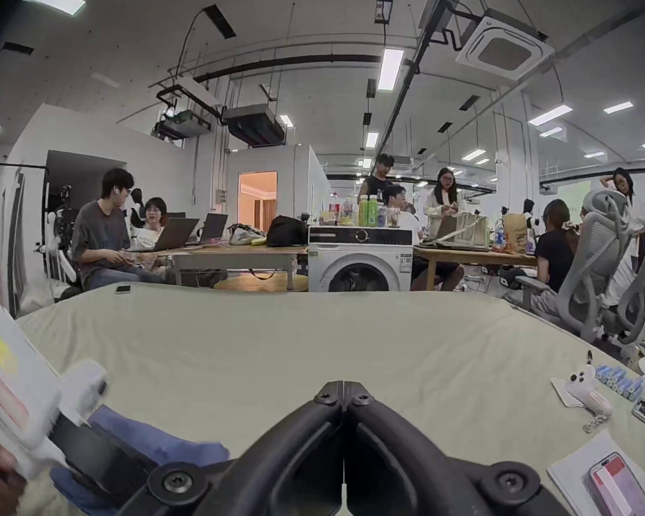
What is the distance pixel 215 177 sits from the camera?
5772 mm

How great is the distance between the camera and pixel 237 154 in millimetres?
6082

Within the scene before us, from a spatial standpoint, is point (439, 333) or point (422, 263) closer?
point (439, 333)

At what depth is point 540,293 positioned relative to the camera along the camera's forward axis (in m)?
0.903

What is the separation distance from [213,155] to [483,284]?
6788 mm

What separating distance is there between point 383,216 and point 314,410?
132.2 cm

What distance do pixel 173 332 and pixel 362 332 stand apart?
49.7 centimetres

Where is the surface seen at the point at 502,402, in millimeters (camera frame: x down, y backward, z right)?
(227, -261, 285)

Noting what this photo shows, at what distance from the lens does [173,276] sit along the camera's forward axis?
4.657 feet

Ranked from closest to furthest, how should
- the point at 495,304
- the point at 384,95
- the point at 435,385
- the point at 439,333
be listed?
the point at 435,385 < the point at 439,333 < the point at 495,304 < the point at 384,95

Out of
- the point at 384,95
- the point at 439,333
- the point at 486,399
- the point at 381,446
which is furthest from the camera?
the point at 384,95

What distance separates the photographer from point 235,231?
1424mm

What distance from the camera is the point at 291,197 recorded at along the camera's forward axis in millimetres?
6244

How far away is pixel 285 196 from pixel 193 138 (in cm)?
302.4

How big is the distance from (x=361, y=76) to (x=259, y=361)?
23.429 ft

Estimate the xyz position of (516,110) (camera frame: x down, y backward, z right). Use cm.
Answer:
(-424.5, -430.5, 511.2)

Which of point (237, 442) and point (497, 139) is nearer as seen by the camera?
point (237, 442)

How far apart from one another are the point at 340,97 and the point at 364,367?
7.814 meters

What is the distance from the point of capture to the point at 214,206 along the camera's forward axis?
5.800m

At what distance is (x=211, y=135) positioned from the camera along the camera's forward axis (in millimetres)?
5435

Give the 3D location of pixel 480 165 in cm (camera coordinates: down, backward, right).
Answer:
(-335.8, -677.6, 538.1)

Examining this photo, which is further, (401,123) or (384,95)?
(401,123)

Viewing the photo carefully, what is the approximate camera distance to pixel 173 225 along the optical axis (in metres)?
1.155
